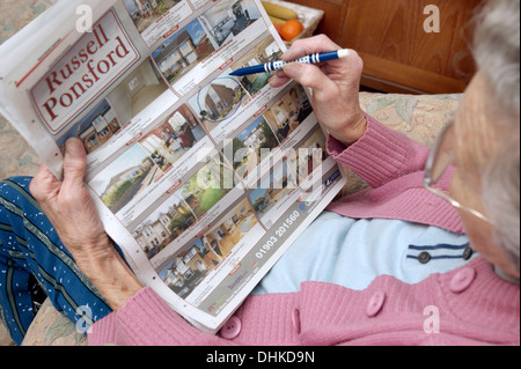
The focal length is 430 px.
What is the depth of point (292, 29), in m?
1.396
